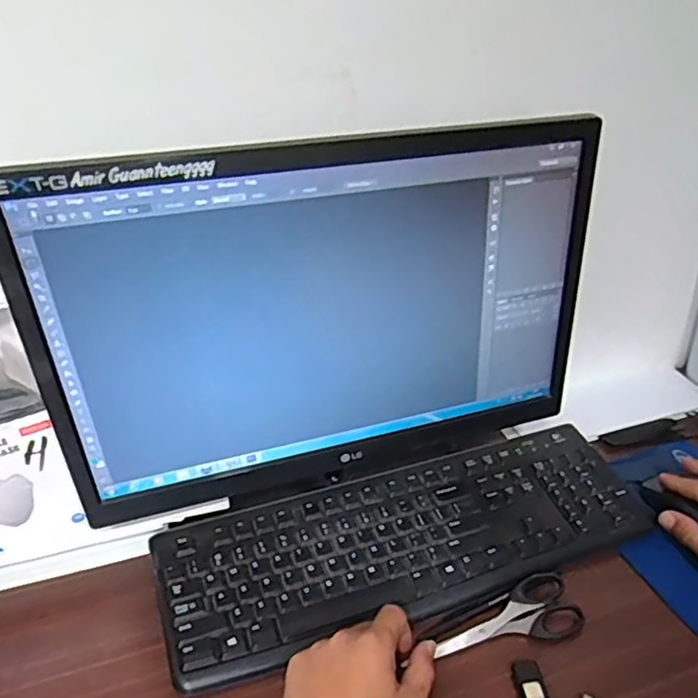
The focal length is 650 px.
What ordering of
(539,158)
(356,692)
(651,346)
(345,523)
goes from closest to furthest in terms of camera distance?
(356,692)
(539,158)
(345,523)
(651,346)

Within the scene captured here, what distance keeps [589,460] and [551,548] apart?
0.401ft

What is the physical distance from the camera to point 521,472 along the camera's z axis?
2.069 feet

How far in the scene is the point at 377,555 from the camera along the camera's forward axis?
55.4cm

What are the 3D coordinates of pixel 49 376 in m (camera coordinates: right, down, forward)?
(-0.205, 0.021, 0.464)

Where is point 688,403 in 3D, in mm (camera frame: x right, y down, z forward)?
(444, 73, 819)

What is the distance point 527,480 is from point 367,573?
0.628 feet

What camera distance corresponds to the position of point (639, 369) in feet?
2.974

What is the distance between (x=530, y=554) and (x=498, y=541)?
3.0 cm

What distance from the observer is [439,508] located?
23.47 inches

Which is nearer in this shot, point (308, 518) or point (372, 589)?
point (372, 589)

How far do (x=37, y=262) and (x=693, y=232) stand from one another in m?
0.716

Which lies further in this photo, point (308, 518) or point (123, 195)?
point (308, 518)

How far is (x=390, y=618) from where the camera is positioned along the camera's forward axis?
462mm

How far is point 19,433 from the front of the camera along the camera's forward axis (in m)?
0.506

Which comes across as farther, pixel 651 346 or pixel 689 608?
pixel 651 346

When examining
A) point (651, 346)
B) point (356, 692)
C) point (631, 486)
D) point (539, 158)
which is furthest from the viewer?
point (651, 346)

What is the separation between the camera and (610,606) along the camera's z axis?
529 mm

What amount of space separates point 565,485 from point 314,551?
0.846ft

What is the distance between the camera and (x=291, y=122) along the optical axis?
98.1 cm

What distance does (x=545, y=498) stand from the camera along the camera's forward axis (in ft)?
1.992

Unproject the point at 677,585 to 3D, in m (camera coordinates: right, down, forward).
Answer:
(0.295, 0.212, 0.543)

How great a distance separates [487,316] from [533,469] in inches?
7.02
